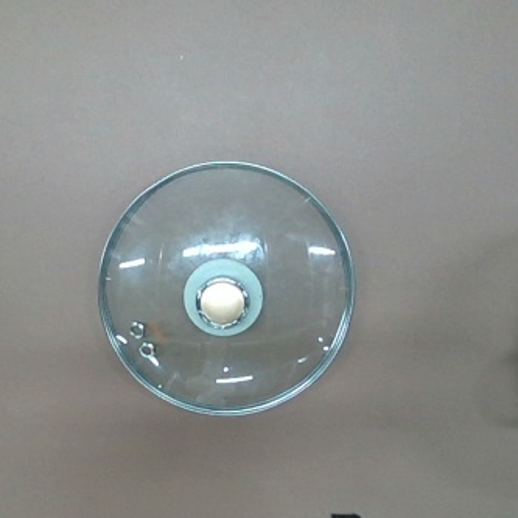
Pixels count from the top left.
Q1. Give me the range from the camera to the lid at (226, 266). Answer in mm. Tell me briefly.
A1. The distance from the camera to the lid at (226, 266) is 556 mm.

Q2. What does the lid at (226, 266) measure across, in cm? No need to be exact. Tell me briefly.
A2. The real-world width of the lid at (226, 266) is close to 24 cm.

